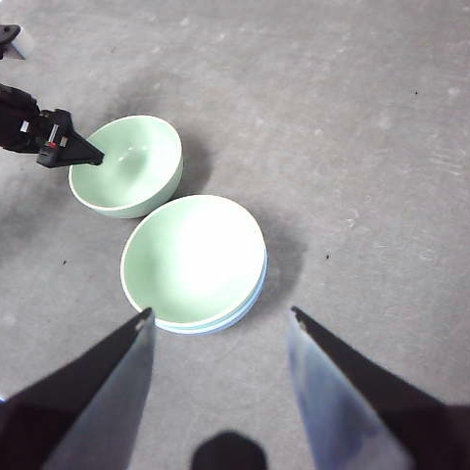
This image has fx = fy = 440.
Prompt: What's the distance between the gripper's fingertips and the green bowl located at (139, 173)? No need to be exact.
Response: 17 inches

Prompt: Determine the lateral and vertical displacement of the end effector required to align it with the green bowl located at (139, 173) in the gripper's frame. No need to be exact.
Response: left 4 inches and down 2 inches

